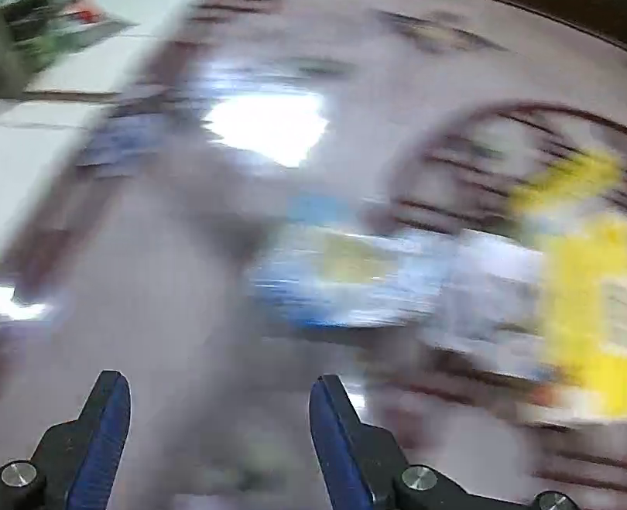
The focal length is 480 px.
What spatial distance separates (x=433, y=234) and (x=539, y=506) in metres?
0.24

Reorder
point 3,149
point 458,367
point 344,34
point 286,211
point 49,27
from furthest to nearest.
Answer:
point 49,27
point 3,149
point 344,34
point 286,211
point 458,367

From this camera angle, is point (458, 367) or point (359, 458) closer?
point (359, 458)

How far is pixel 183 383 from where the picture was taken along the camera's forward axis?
240mm

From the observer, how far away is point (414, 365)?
0.26 meters

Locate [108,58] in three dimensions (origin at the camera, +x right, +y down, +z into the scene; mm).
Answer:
(-771, -785, 1636)

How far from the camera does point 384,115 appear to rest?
36.5cm

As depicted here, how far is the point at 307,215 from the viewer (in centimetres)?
27.3

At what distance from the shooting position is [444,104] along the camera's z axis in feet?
1.25

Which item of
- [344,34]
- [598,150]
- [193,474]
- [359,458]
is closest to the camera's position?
[359,458]

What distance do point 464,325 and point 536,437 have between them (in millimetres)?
85

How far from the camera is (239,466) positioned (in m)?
0.22

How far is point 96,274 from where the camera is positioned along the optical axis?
27.3 cm

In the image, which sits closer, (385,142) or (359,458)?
(359,458)

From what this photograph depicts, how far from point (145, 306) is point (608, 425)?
292 millimetres

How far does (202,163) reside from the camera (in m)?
0.33

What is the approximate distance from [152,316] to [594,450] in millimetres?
276

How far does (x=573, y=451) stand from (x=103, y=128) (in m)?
0.40

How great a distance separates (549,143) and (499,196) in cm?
9.5

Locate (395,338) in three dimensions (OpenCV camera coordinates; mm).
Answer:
(47, 46, 263)

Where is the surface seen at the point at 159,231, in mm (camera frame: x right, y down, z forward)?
(-98, -15, 293)

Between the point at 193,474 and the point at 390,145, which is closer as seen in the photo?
the point at 193,474

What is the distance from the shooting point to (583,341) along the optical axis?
22.2cm
